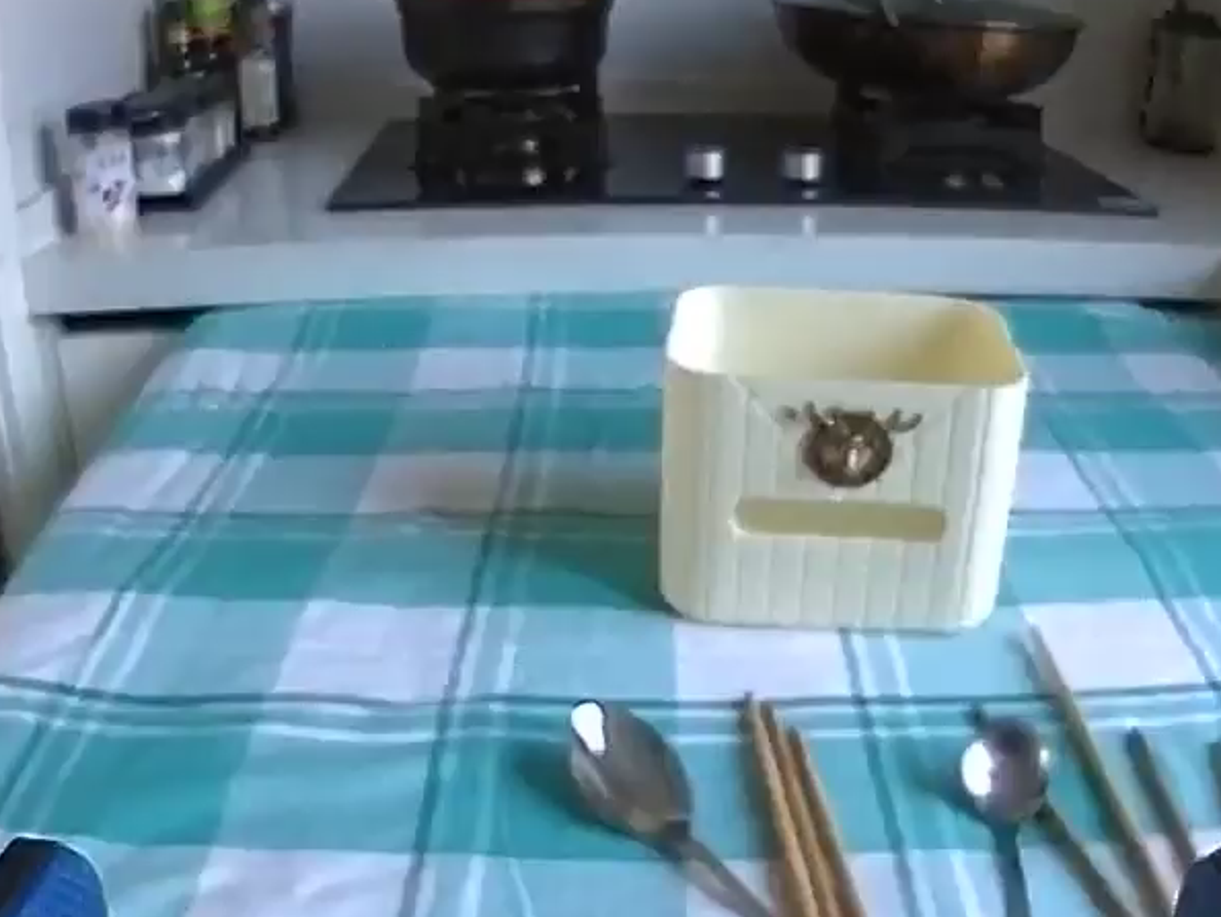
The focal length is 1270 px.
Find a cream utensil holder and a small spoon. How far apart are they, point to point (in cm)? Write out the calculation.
Cream utensil holder: at (833, 434), depth ≈ 54.9 cm
Small spoon: at (627, 778), depth ≈ 47.5 cm
Difference across the image ≈ 16.0 cm
Depth difference = 54.9 - 47.5 = 7.4 cm
Straight-line distance = √(difference across the image² + depth difference²) = √(16.0² + 7.4²) = 17.6 cm
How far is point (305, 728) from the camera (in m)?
0.52
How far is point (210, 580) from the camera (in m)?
0.63
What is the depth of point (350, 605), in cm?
61.0
